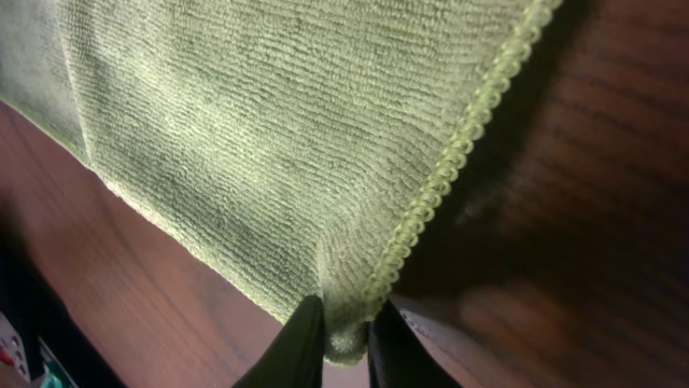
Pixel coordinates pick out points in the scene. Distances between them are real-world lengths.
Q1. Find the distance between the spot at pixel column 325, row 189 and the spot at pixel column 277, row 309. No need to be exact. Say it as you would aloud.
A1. Two inches

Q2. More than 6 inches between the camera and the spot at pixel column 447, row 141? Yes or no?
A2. No

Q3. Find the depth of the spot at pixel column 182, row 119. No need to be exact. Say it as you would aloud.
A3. Five inches

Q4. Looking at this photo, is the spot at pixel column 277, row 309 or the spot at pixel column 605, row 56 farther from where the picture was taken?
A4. The spot at pixel column 277, row 309

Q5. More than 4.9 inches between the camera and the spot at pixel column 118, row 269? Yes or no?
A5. Yes

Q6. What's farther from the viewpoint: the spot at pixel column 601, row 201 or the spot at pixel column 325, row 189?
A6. The spot at pixel column 325, row 189

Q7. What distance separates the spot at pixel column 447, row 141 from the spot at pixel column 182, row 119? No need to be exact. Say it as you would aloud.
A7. Four inches

